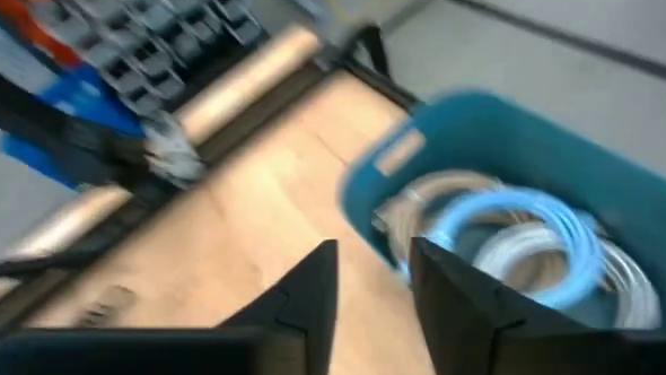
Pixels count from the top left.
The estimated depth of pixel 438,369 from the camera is 8 centimeters.
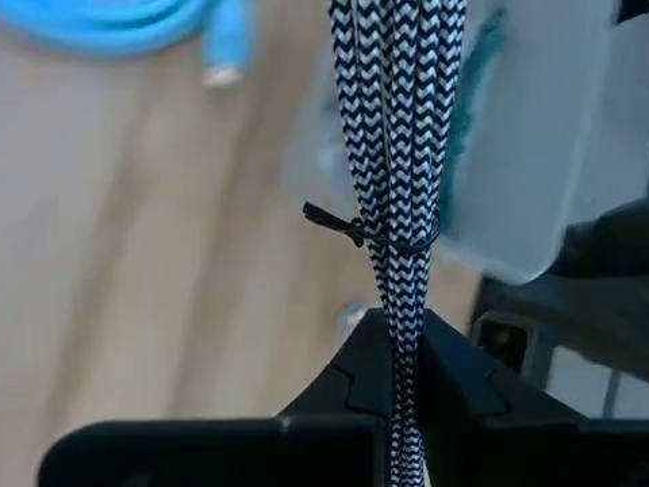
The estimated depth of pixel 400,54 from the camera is 7 centimeters.
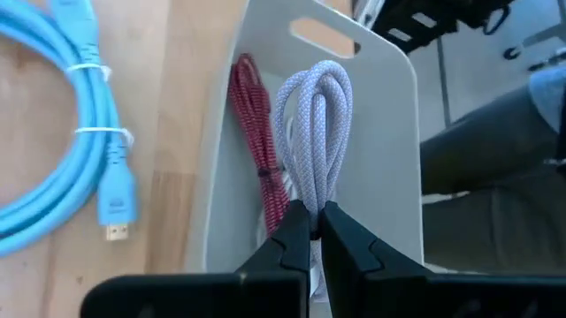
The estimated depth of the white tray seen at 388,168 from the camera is 21 centimeters.
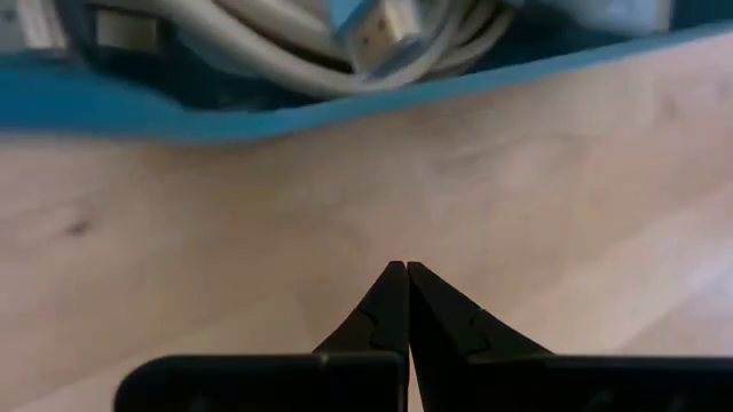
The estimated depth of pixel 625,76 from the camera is 18 centimeters.
